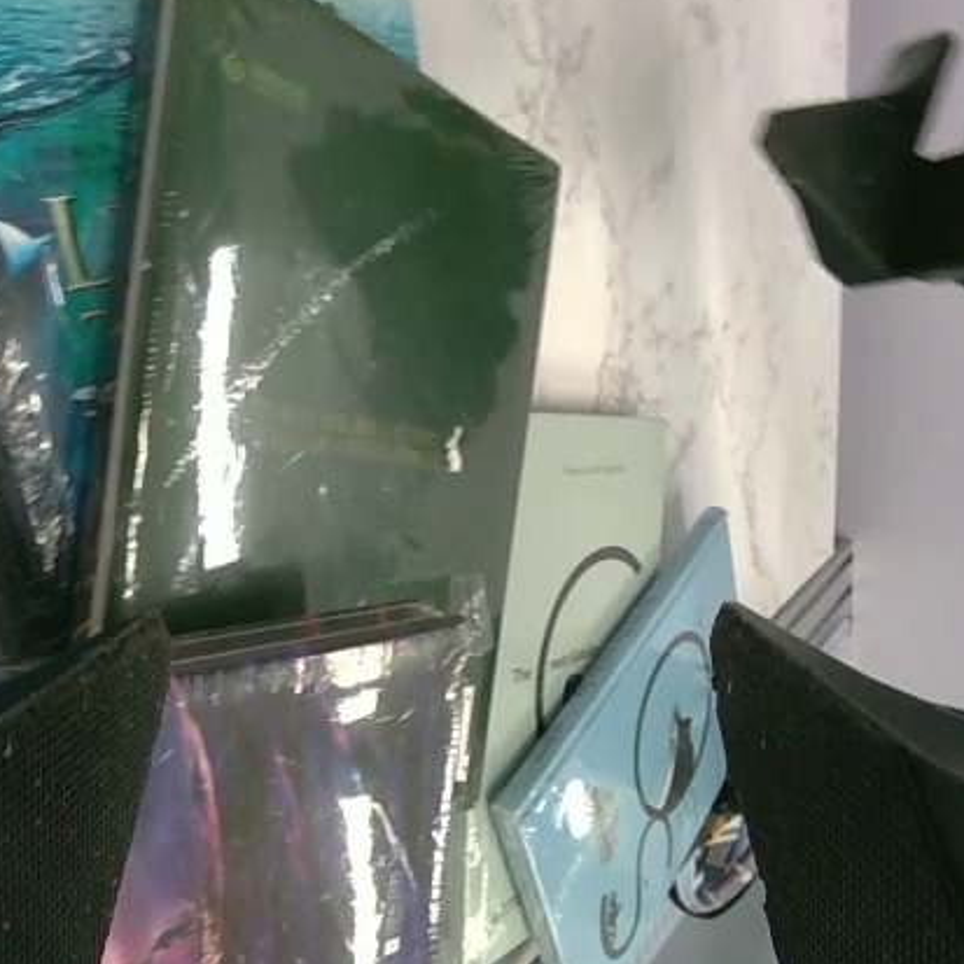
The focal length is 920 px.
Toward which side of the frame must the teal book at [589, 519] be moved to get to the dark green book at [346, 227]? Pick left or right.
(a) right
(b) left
b

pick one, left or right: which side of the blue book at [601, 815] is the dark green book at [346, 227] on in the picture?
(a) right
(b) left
b

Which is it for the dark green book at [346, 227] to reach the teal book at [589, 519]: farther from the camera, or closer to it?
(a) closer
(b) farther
b

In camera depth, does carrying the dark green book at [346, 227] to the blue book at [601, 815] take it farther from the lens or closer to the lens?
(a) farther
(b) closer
a

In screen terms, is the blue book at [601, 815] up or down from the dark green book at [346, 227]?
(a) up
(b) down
b

